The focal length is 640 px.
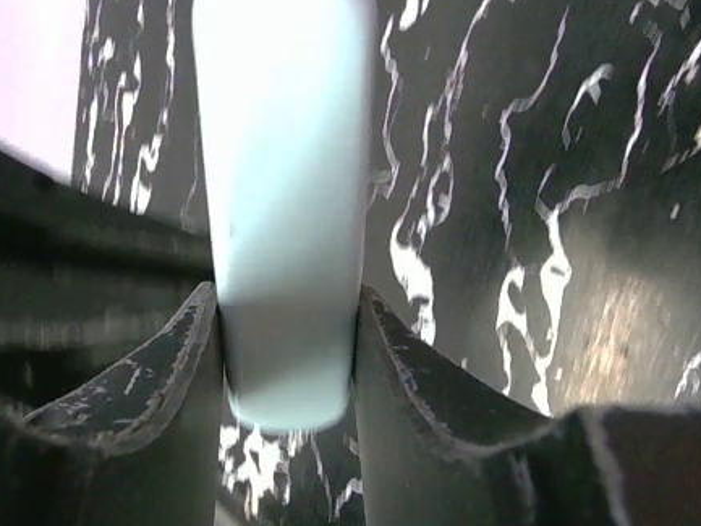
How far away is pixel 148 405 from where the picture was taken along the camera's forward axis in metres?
0.080

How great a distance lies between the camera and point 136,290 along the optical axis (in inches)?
6.24

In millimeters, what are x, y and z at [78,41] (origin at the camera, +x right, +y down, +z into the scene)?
(-203, -165, 448)

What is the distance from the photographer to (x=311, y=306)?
121mm

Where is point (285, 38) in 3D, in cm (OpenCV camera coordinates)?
(-0.9, -3.2, 8.9)

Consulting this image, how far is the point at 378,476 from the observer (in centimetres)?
11.2

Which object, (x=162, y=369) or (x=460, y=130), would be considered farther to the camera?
(x=460, y=130)

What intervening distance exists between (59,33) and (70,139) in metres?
0.082

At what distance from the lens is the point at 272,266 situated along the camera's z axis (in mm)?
115

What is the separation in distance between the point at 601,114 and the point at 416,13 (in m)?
0.088

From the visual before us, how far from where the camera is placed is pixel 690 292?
208 mm

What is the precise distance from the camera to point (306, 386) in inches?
5.29

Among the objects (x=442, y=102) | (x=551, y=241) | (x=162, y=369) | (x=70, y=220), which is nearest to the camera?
(x=162, y=369)

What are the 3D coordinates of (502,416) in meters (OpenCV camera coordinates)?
(0.018, 0.018, 0.077)

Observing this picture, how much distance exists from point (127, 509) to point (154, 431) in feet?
0.039

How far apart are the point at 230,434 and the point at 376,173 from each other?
189mm

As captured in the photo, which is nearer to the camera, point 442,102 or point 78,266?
point 78,266

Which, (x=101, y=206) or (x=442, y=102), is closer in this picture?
(x=101, y=206)

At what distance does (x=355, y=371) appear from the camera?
14.3 centimetres

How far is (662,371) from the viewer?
21.7cm

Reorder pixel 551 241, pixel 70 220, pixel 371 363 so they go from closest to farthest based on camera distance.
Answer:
1. pixel 371 363
2. pixel 70 220
3. pixel 551 241

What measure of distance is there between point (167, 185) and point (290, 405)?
284 mm
